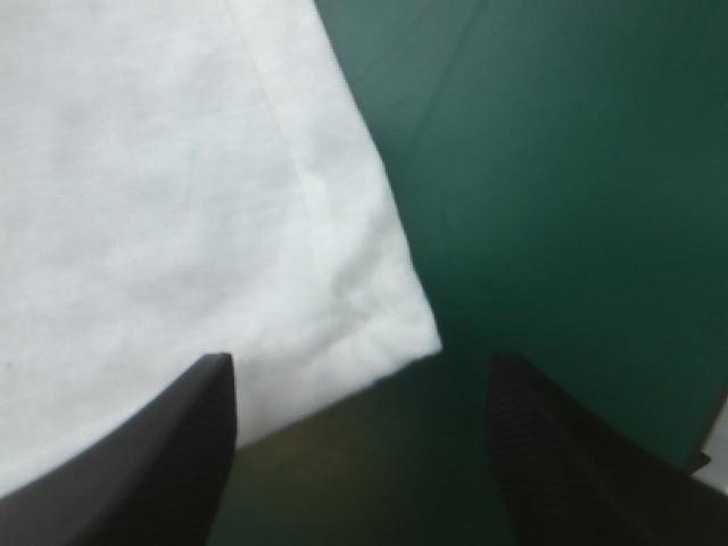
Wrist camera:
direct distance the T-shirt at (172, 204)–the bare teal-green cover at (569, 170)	9.2 cm.
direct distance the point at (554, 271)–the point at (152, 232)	9.5 cm.
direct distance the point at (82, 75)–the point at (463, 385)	11.5 cm.
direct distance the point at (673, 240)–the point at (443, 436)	7.3 cm.
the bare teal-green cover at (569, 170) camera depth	13.1 cm.
